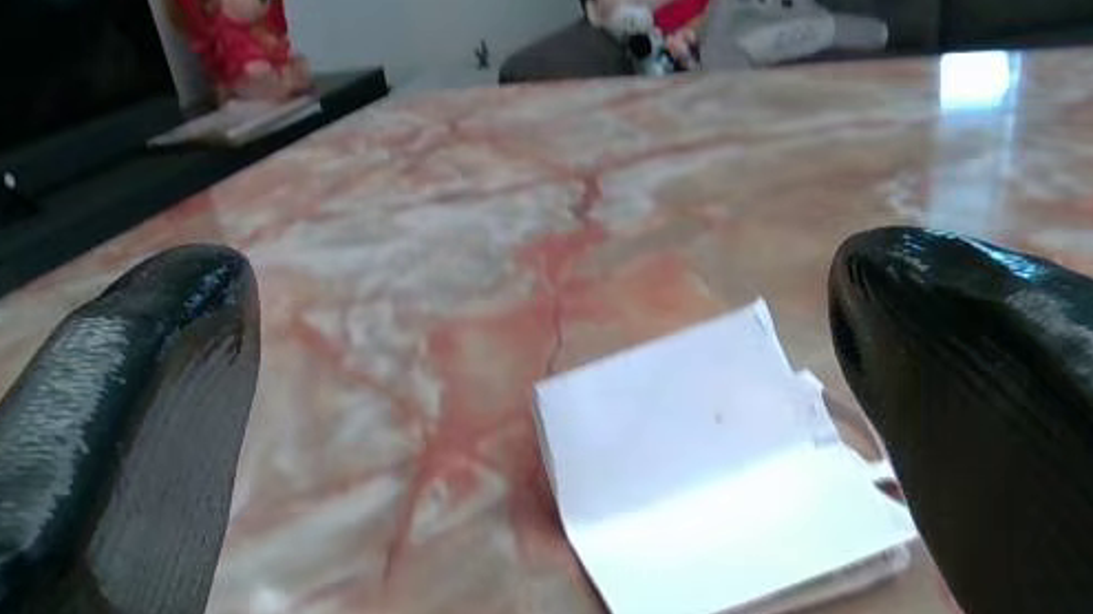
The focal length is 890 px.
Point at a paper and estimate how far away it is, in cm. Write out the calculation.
Pixel: (705, 478)
Edge pixels: (567, 534), (840, 433)
Size in the image = sqrt((840 - 567)**2 + (534 - 433)**2) = 291 px
Actual size ~ 9.2 cm
Depth = focal length * actual size / size in the image = 890 * 9.2 / 291 = 28.1 cm
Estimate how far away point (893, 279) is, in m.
0.086
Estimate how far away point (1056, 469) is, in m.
0.066
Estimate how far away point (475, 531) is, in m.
0.291
